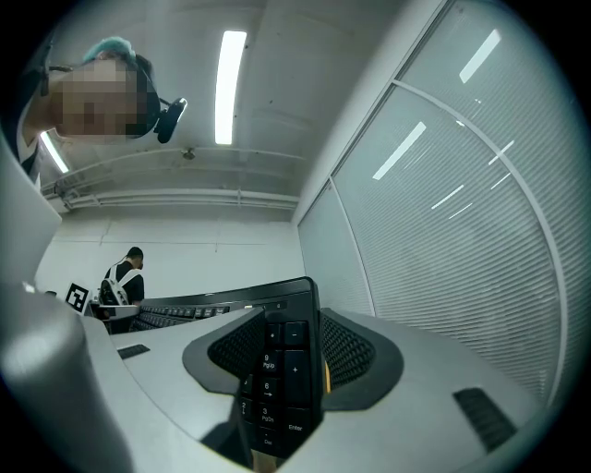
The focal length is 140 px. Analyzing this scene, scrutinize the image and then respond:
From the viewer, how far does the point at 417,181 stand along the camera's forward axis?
1.303 feet

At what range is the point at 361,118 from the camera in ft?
1.689

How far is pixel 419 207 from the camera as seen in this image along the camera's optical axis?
1.352 ft

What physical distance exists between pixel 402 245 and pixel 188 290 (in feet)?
5.852

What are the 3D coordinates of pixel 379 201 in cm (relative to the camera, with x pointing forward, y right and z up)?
(56.2, 37.8, 15.2)

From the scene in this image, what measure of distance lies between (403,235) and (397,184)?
0.682 feet

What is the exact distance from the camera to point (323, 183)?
0.875 m

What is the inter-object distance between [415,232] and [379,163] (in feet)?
1.073

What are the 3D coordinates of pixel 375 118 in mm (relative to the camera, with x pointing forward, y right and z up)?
(462, 354, 522)

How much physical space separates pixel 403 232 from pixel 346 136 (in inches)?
21.93

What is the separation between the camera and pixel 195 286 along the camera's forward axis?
1225mm

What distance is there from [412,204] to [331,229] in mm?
512

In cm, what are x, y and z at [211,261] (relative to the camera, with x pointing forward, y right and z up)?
(135.5, -91.2, -28.2)

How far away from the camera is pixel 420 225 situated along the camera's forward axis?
0.418m

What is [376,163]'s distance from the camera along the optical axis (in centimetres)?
53.3

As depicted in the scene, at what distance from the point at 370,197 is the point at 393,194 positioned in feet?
0.381

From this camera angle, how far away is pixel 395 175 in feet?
1.542

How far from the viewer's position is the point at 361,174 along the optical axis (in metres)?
0.616
